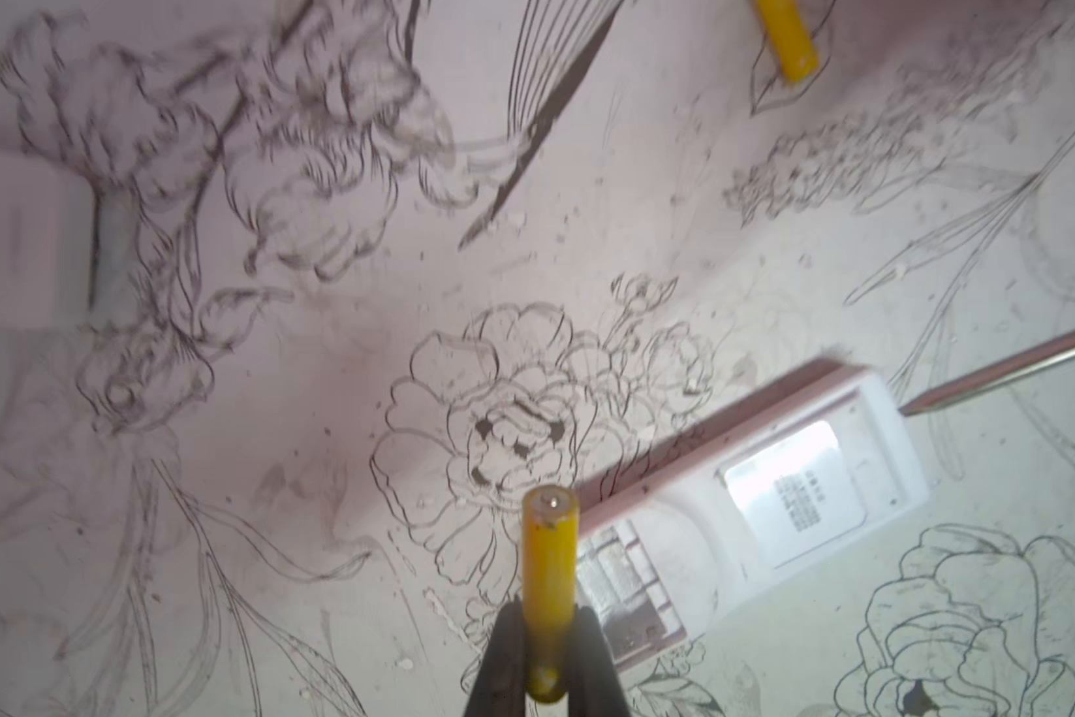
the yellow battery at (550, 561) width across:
1 cm
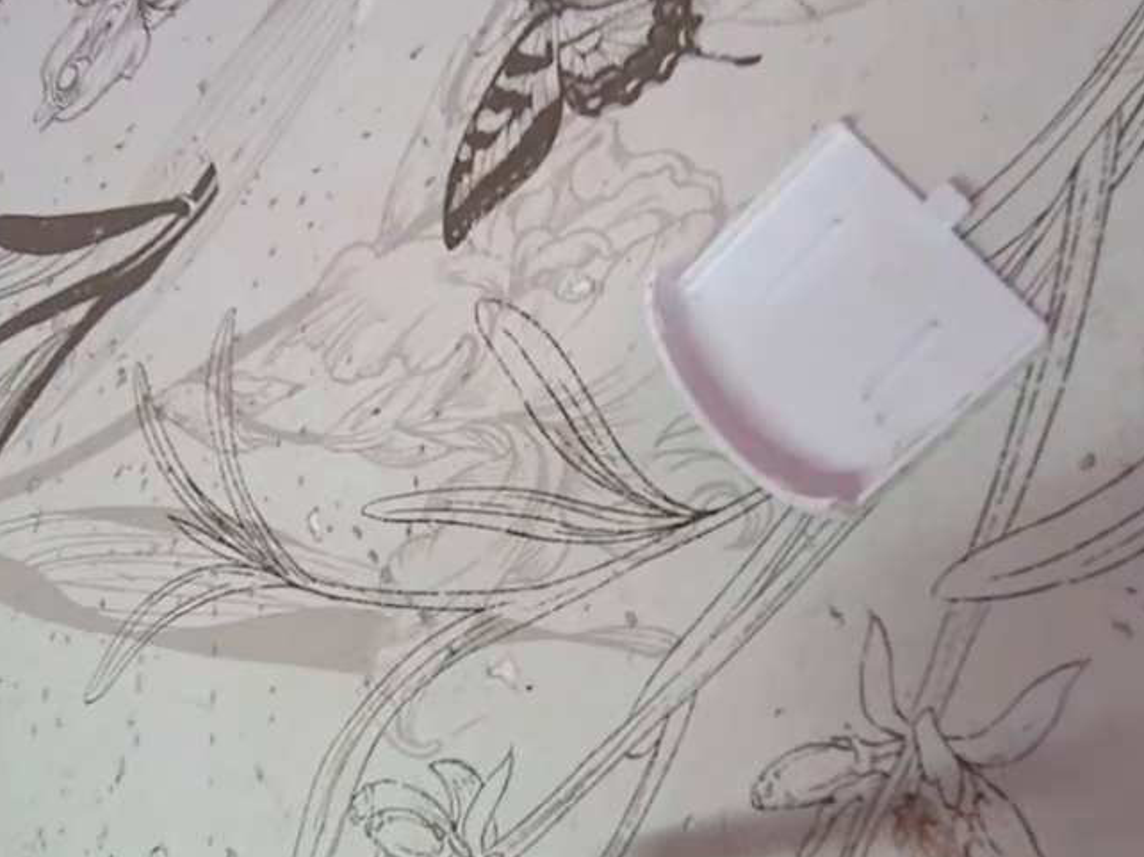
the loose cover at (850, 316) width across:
4 cm
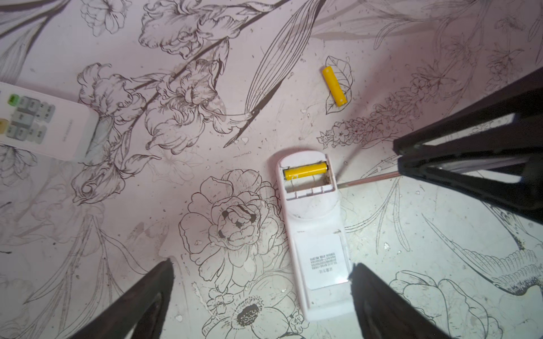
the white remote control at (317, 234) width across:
5 cm
